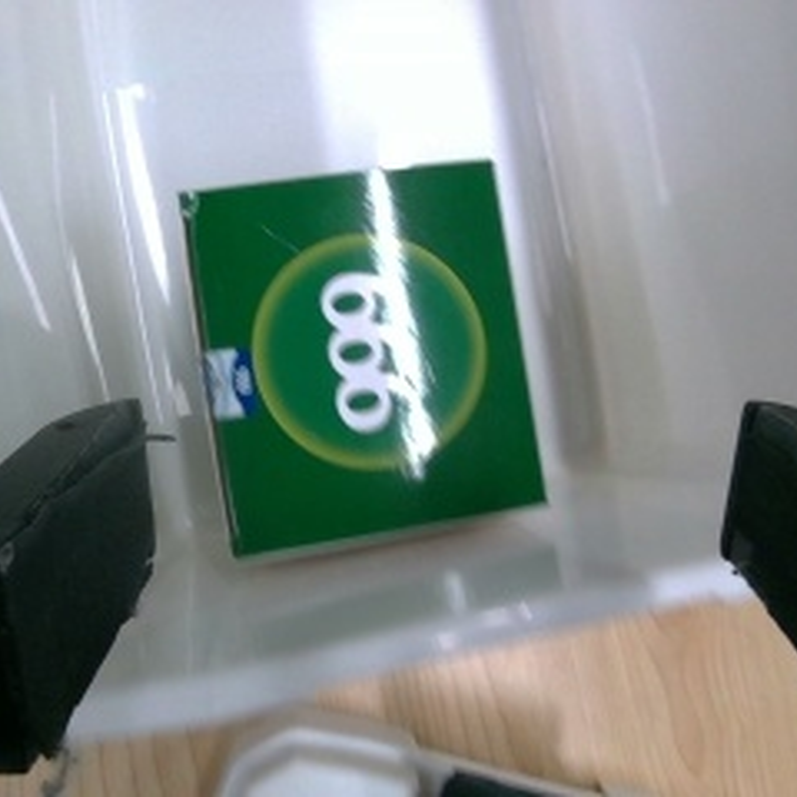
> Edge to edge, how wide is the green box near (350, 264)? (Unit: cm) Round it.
7 centimetres
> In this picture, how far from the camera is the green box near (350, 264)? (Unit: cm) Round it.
17 centimetres
